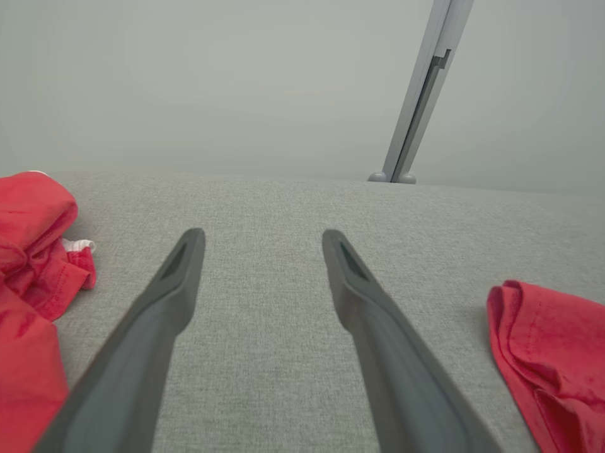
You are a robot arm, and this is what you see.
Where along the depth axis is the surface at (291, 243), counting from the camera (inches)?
11.2in.
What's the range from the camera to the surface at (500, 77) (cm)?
62.3cm.
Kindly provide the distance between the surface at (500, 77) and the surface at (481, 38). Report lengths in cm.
9.0cm.
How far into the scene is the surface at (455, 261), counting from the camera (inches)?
11.4in.
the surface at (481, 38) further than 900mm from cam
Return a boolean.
False
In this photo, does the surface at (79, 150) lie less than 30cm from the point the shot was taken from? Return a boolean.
False
